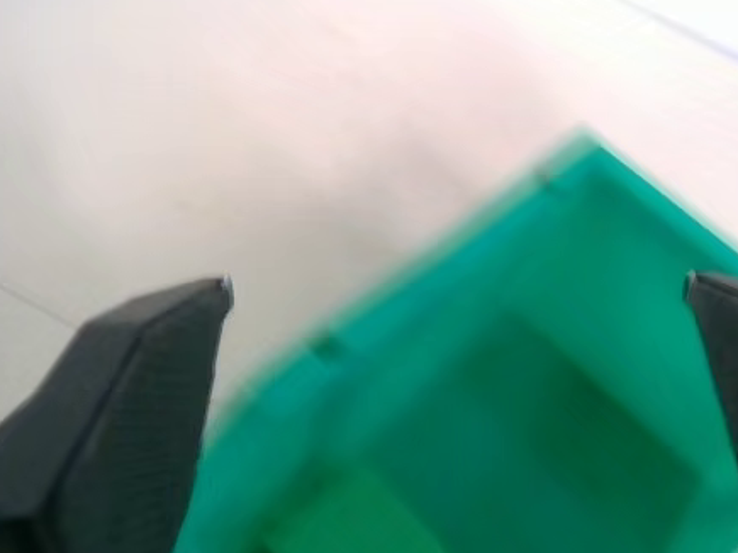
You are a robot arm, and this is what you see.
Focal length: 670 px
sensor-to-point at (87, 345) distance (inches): 2.9
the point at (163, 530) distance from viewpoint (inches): 3.1
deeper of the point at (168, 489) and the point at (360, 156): point at (360, 156)
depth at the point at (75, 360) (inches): 2.8
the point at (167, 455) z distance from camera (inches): 3.1
